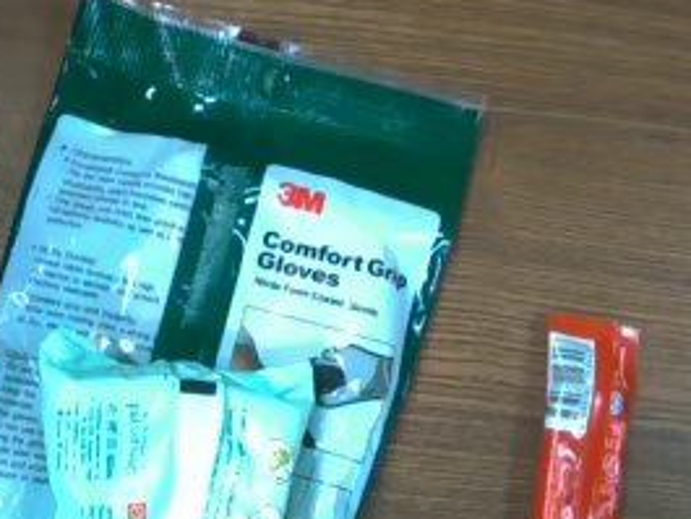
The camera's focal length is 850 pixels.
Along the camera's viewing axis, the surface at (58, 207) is 0.265 m out.
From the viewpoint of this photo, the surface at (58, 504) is 0.232 m away.
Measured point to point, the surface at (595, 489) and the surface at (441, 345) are 0.069 m apart.
